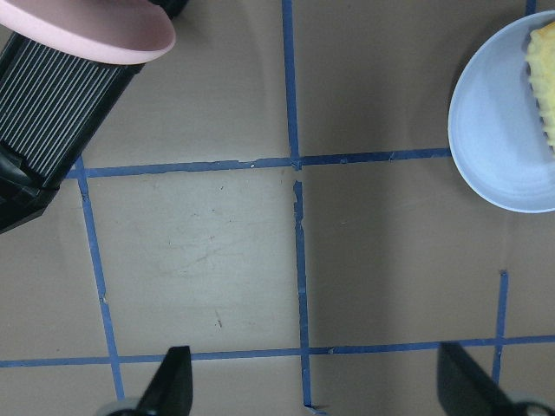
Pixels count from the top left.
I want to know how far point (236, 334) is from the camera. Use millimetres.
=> 495 millimetres
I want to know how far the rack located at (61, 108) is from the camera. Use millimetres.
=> 407 millimetres
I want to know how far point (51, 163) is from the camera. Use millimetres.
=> 421 millimetres
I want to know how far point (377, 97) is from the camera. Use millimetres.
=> 425 millimetres
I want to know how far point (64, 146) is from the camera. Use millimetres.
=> 417 millimetres
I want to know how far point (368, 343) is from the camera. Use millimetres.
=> 497 millimetres
